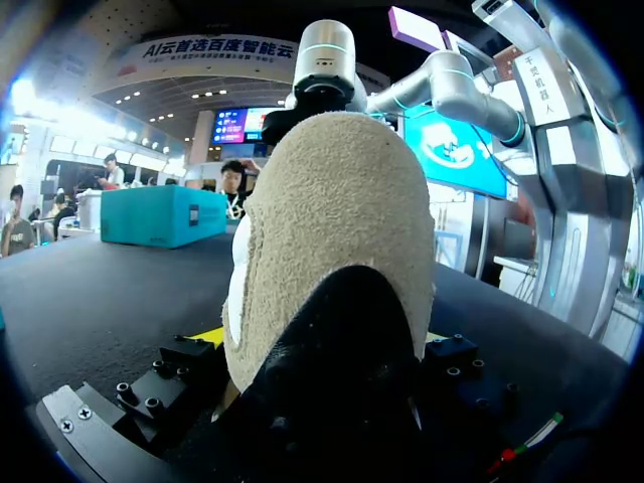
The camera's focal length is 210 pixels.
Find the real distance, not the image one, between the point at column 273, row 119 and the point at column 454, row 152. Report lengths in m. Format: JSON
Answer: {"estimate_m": 1.681}
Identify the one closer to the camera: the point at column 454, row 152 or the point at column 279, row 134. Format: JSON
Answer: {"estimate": "point at column 279, row 134"}
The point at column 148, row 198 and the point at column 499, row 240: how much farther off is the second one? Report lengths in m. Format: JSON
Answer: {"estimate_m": 1.188}
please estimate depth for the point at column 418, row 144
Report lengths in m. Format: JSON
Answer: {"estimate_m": 1.389}
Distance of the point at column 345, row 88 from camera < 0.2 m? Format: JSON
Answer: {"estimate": false}
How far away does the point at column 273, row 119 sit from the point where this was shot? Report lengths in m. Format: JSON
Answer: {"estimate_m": 0.243}
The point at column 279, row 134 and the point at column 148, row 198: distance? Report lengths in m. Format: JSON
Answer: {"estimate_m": 0.349}
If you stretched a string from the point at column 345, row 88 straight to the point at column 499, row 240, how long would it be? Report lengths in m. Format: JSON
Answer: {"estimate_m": 2.168}
